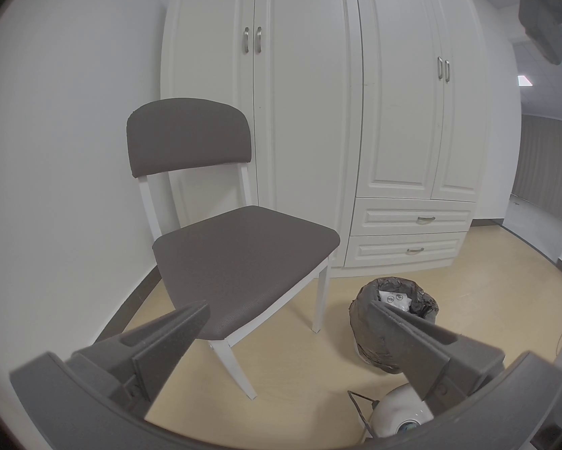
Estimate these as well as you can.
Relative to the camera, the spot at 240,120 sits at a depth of 53.2 centimetres.
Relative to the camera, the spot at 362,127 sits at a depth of 55.3 centimetres.
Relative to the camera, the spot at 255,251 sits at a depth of 36.3 centimetres.
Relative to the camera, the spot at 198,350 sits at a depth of 53.4 centimetres.
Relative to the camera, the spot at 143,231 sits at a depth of 74.8 centimetres.
